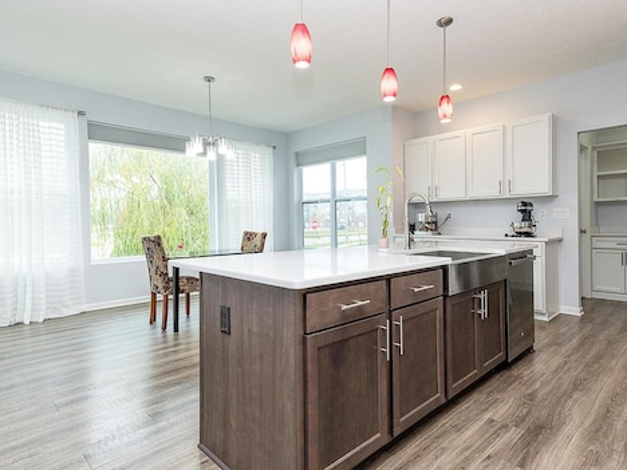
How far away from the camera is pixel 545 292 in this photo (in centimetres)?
397

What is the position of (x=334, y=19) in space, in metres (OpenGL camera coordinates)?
(0.18, 1.72, -3.22)

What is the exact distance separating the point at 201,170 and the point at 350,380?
5222 mm

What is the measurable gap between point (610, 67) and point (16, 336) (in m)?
6.55

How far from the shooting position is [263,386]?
1476mm

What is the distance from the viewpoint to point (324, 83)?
4684 mm

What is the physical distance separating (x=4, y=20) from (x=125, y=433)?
11.0 feet

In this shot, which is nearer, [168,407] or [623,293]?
[168,407]

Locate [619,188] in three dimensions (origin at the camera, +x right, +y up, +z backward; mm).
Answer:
(4245, 647, -5186)

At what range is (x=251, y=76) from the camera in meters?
4.51

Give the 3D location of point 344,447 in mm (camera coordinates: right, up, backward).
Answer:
(126, -830, -1500)

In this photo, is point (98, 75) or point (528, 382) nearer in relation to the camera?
point (528, 382)

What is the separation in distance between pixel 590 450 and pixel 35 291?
17.1 ft

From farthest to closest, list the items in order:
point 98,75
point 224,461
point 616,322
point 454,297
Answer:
point 98,75 → point 616,322 → point 454,297 → point 224,461

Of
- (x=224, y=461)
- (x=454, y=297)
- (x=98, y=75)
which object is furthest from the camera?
(x=98, y=75)

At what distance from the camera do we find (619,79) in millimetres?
3958

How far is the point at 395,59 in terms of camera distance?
396 cm

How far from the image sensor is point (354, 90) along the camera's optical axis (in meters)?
4.92

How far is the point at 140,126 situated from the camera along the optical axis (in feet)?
17.9

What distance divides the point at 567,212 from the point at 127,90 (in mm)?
5382

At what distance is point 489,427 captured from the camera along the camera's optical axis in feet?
6.37

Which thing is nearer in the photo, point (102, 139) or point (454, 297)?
point (454, 297)

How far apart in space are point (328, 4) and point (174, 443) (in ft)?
9.99
